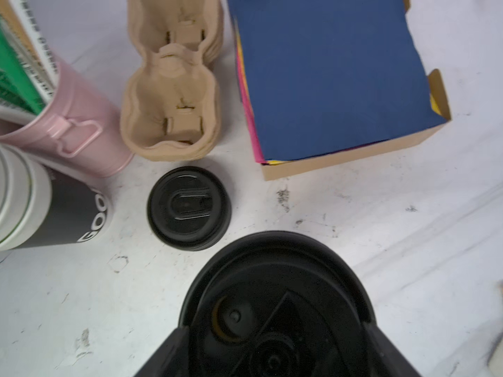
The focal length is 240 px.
What lateral offset do the fingertips have to make up to be aligned with the brown pulp two-cup carrier at (171,110)? Report lengths in millimeters. Answer: 133 millimeters to the left.
What forward advance puts the fingertips level with the brown pulp two-cup carrier at (171,110)? Report lengths in millimeters. Answer: About 256 millimeters.
Before grasping, in my camera's picture, do I need to go up or down to point straight at the brown pulp two-cup carrier at (171,110)? Answer: Up.
How far in front of the end effector tip, along its axis, is the black lid at (190,203)? Report lengths in millimeters. Answer: About 169 millimeters.
The black lid at (190,203) is on the left or the right of the end effector? Answer: Left.
